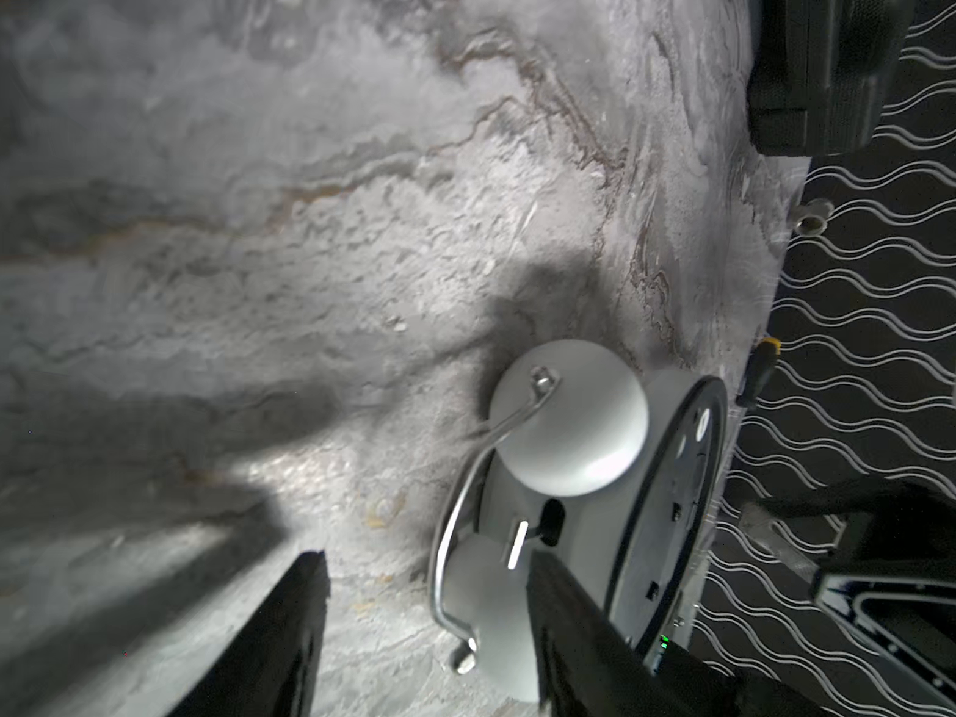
Relative to the gripper, the white bells at column 566, row 416 is on the right.
The remaining forward travel before the fingers are even with the white bells at column 566, row 416 is 0.037 m.
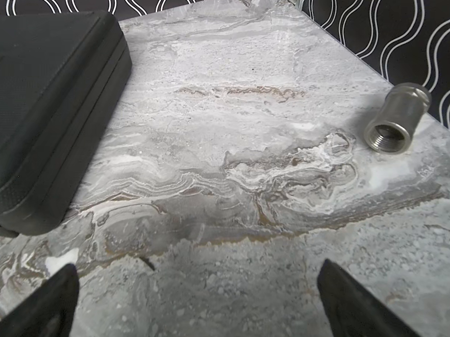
Relative to the gripper, the threaded metal sleeve at column 393, row 118 is on the right.
The remaining forward travel before the fingers are even with the threaded metal sleeve at column 393, row 118 is 0.091 m.
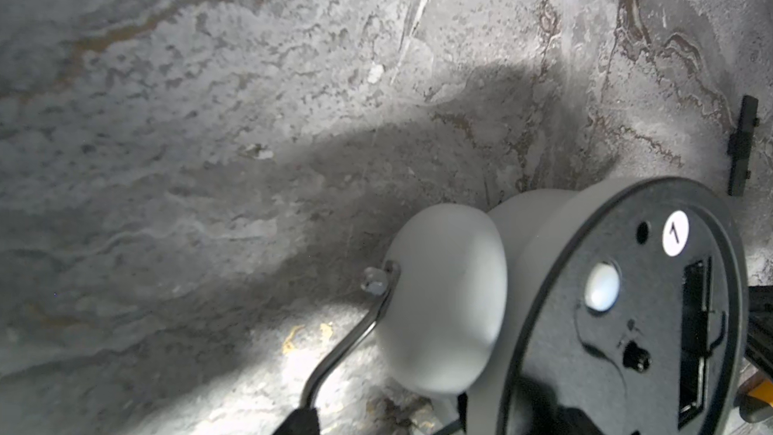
Relative to the gripper, the alarm at column 614, row 343 is on the right.
The remaining forward travel before the fingers are even with the alarm at column 614, row 343 is 0.020 m.
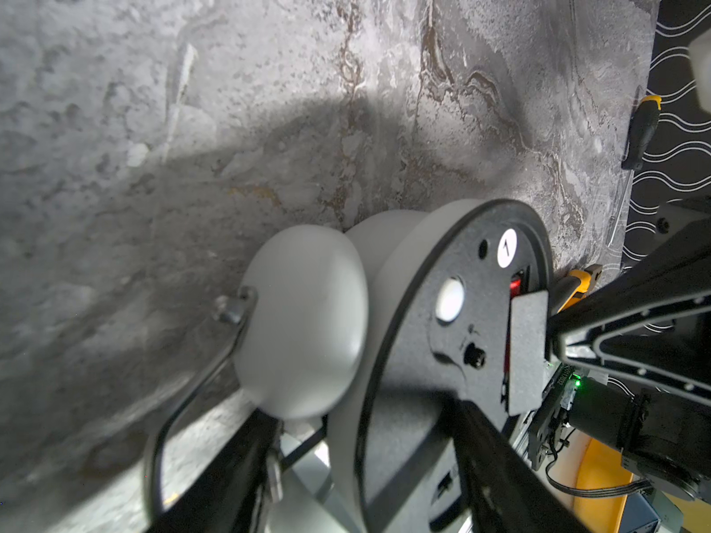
Relative to the gripper, the bell at column 303, row 322 is on the left.
